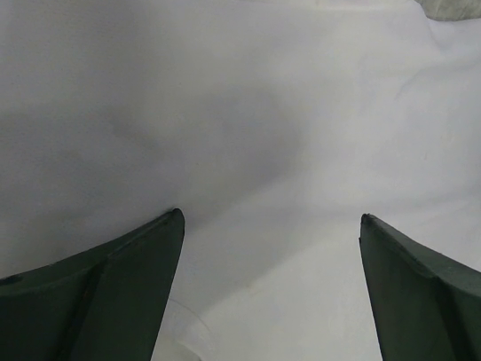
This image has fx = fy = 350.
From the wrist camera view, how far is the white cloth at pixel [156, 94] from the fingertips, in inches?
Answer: Approx. 2.7 inches.
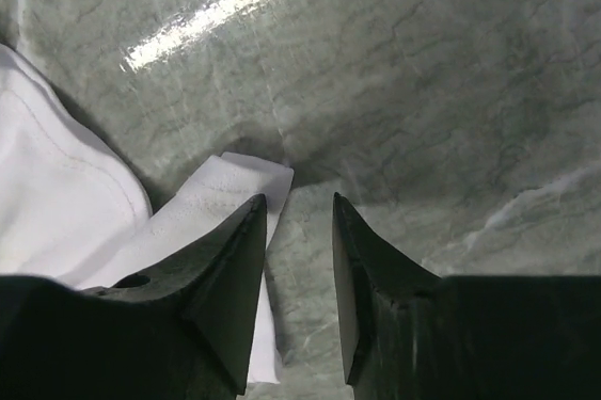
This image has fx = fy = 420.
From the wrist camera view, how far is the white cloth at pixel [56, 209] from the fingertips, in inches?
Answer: Approx. 4.8 inches.
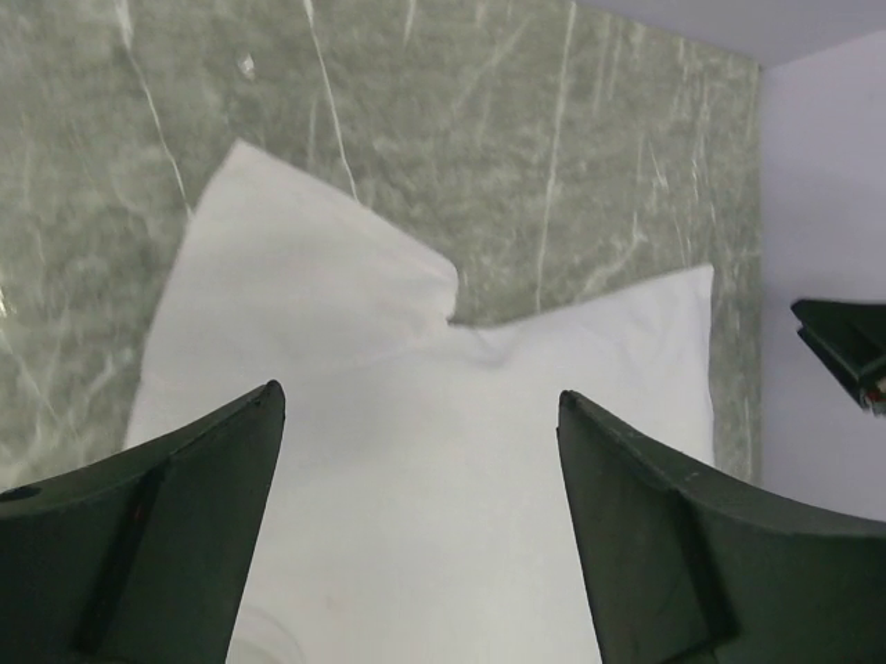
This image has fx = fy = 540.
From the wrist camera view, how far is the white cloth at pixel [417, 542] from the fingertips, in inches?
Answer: Approx. 10.3 inches.
